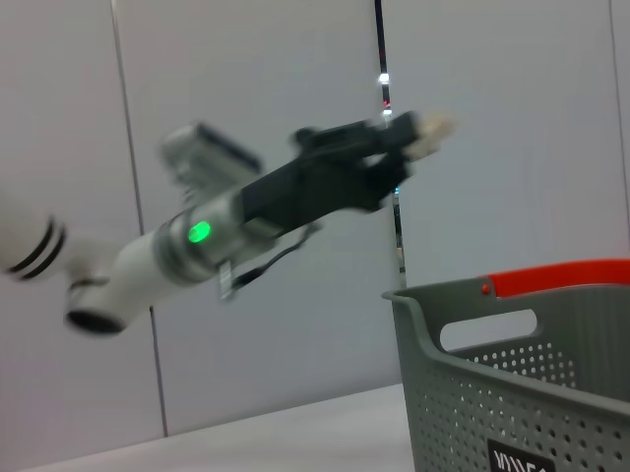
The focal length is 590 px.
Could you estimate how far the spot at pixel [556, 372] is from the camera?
57.8 cm
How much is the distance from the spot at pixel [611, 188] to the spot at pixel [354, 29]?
48.1 cm
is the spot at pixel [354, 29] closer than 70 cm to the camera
Nope
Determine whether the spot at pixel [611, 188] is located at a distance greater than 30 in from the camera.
Nope
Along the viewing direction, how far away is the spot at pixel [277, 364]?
86.3 cm
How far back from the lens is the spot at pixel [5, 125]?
74.3 cm
